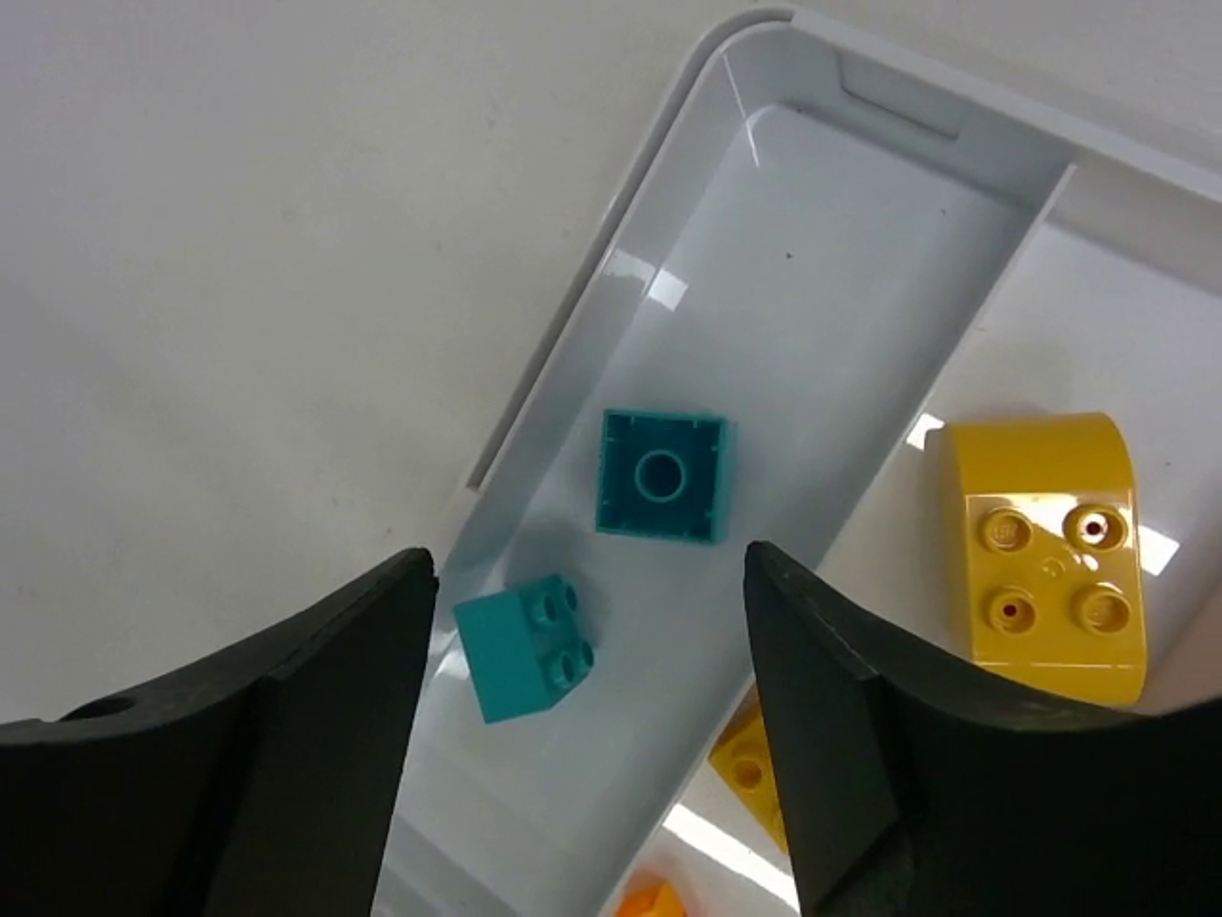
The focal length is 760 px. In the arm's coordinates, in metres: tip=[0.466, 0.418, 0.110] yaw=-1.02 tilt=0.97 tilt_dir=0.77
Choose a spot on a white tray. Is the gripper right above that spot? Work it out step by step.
White tray: pixel (825, 211)
Spot straight below the gripper: (668, 546)
Gap right in the image: about 0.045 m
Gap up in the image: about 0.087 m
Image right, in the arm's axes = (cos(yaw), sin(yaw)) = (cos(-1.02), sin(-1.02)) = (0.523, -0.852)
Image up, in the arm's axes = (-sin(yaw), cos(yaw)) = (0.852, 0.523)
Move = gap right * image right + gap up * image up = 0.045 * (0.523, -0.852) + 0.087 * (0.852, 0.523) = (0.098, 0.007) m
Goal = tip + move = (0.466, 0.418) + (0.098, 0.007) = (0.564, 0.425) m
Length of the move = sqrt(0.098^2 + 0.007^2) = 0.098 m
Lined up (within 0.02 m)? 0.098 >= 0.02, so no
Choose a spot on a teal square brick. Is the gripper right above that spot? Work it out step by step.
Teal square brick: pixel (527, 650)
Spot straight below the gripper: (668, 546)
Gap right in the image: about -0.029 m
Gap up in the image: about -0.024 m
Image right, in the arm's axes = (cos(yaw), sin(yaw)) = (cos(-1.02), sin(-1.02)) = (0.523, -0.852)
Image up, in the arm's axes = (-sin(yaw), cos(yaw)) = (0.852, 0.523)
Move = gap right * image right + gap up * image up = -0.029 * (0.523, -0.852) + (-0.024) * (0.852, 0.523) = (-0.036, 0.012) m
Goal = tip + move = (0.466, 0.418) + (-0.036, 0.012) = (0.430, 0.430) m
Length of the move = sqrt((-0.036)^2 + 0.012^2) = 0.038 m
Lined up (within 0.02 m)? 0.038 >= 0.02, so no
